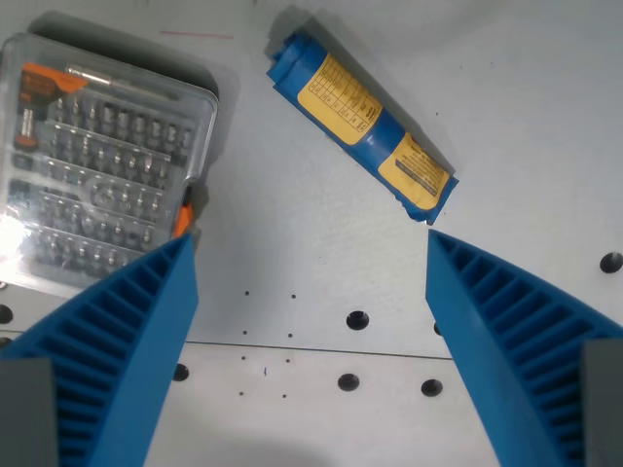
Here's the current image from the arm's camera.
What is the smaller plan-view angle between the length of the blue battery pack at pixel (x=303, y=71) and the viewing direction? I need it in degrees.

~47°

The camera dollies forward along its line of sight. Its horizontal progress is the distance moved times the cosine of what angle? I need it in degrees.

~67°

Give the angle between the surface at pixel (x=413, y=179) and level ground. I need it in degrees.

~3°

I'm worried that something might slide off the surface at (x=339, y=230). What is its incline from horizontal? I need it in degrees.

~0°

